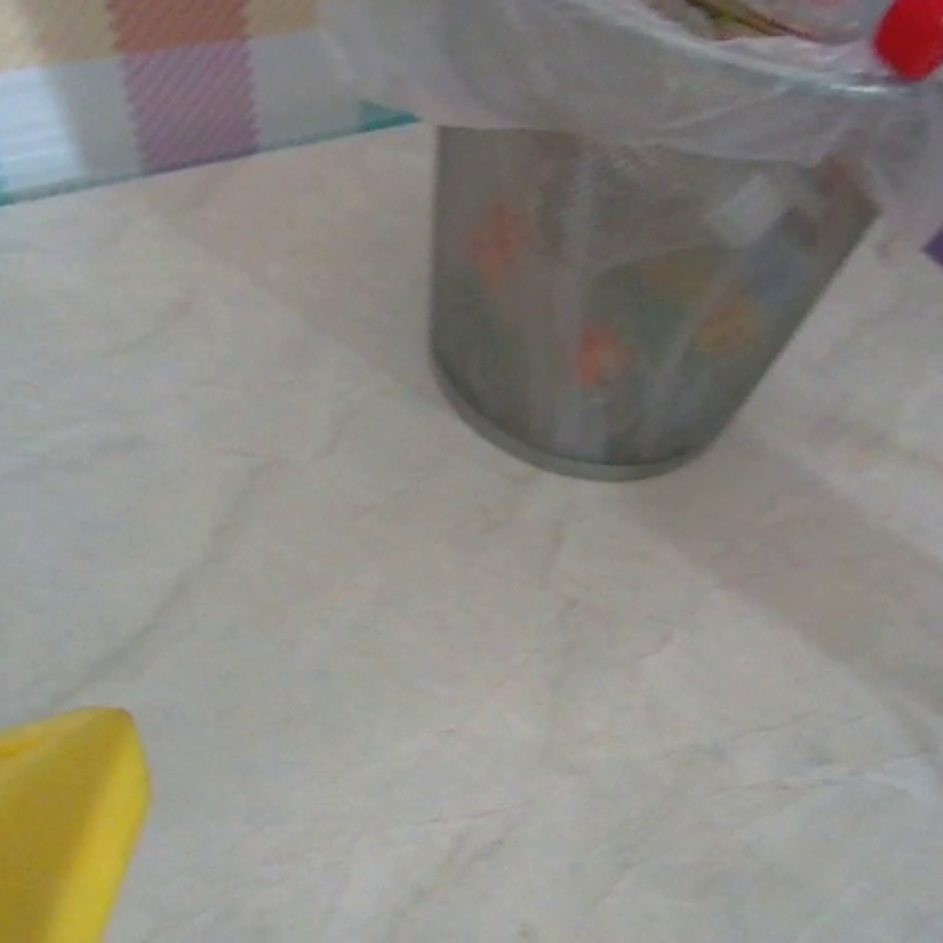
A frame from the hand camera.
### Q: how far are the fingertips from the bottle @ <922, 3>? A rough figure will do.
11 in

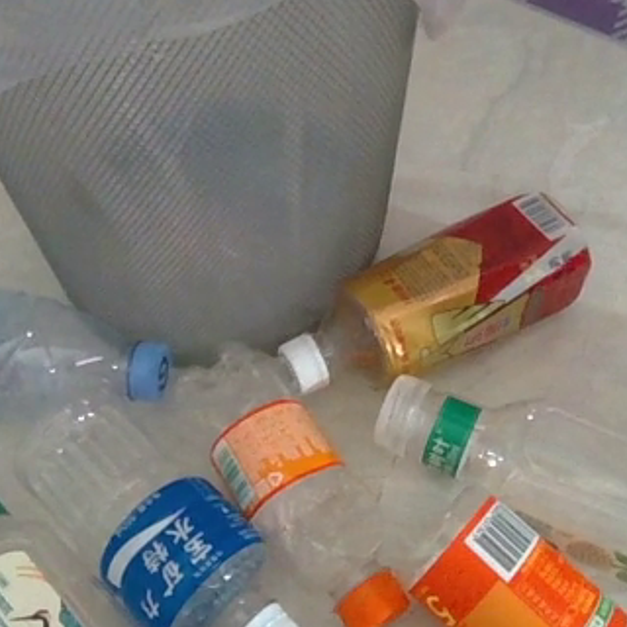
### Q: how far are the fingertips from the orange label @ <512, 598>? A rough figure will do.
10 in

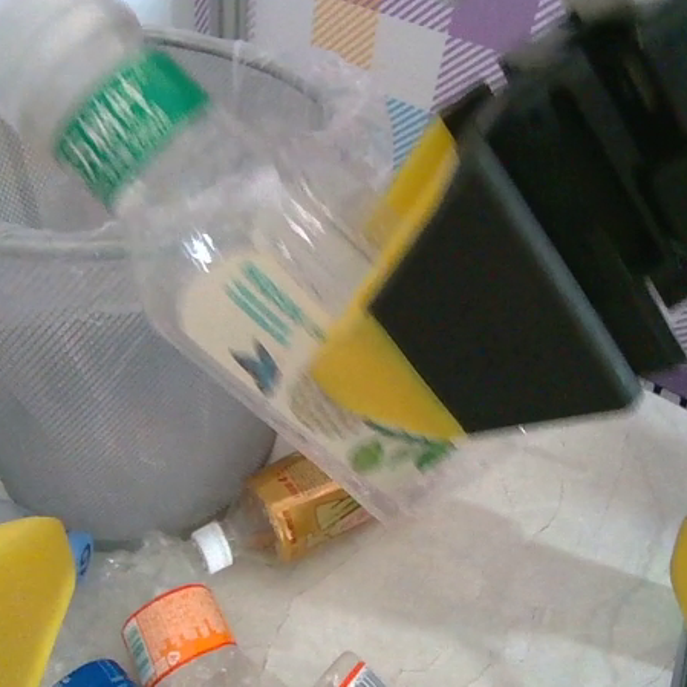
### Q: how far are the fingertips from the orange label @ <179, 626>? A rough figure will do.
12 in

